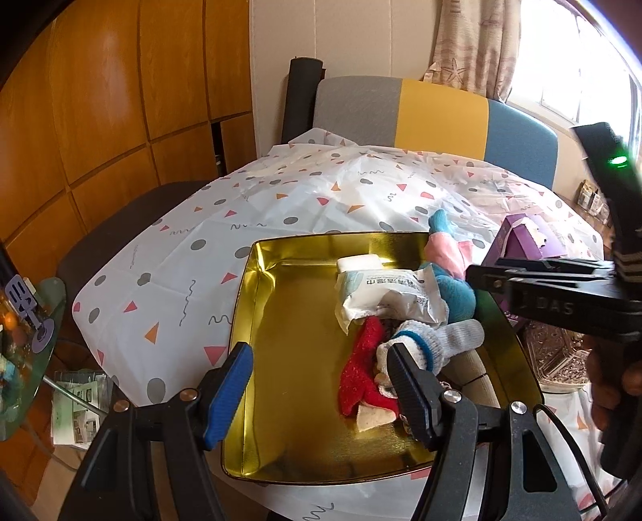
**what depth is the patterned tablecloth located at (193,281) at**
34.0 centimeters

**Which sits further from the lens, the spot at pixel (193,151) or the wipes packet located at (385,299)?**
the spot at pixel (193,151)

**Estimate the camera's range to the red sock located at (357,373).**
19.6 centimeters

**Please report the distance between the lens and the spot at pixel (240,380).**
9.5 centimeters

**How far does the camera sit from the spot at pixel (215,349)?**
25.3 centimeters

